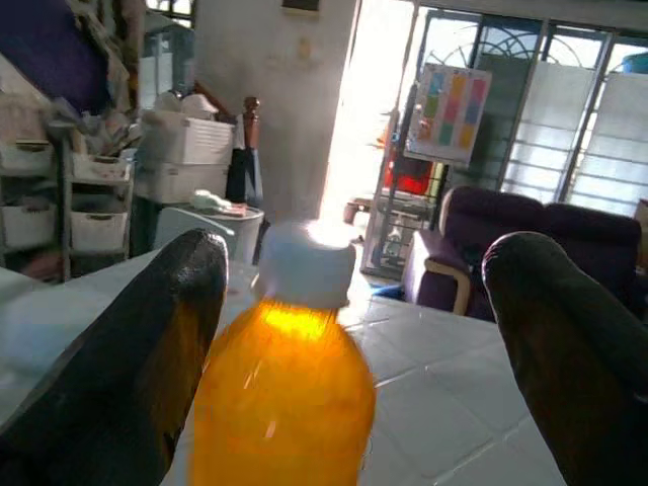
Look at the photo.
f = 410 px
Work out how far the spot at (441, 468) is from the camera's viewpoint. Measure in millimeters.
306 mm
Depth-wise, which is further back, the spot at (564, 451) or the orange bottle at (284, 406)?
The orange bottle at (284, 406)
